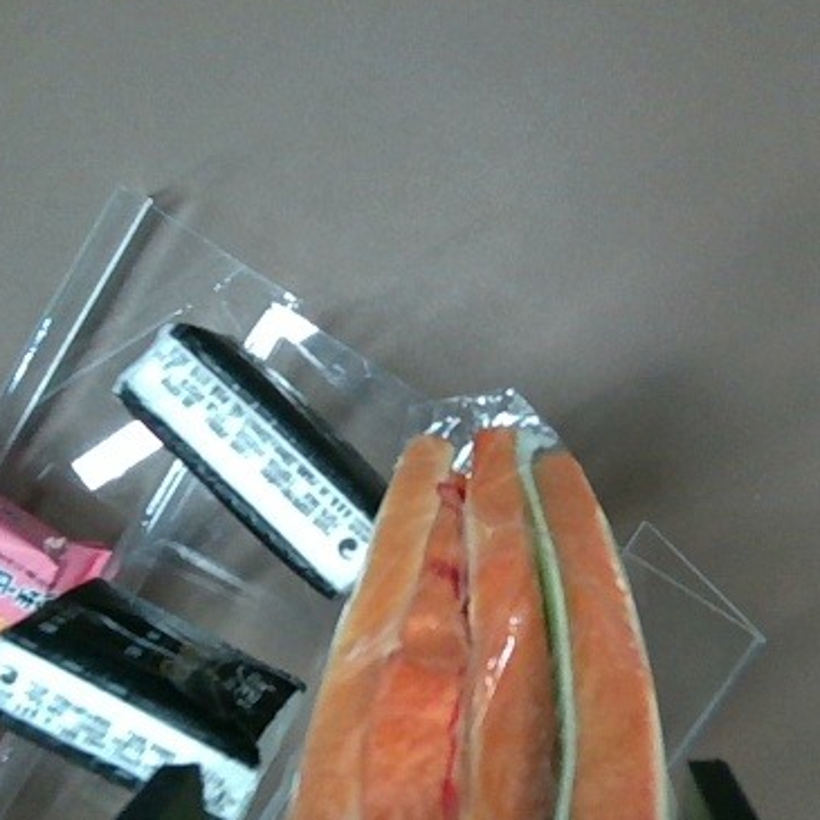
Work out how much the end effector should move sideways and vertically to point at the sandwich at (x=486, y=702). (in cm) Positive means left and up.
(-0.7, 2.5)
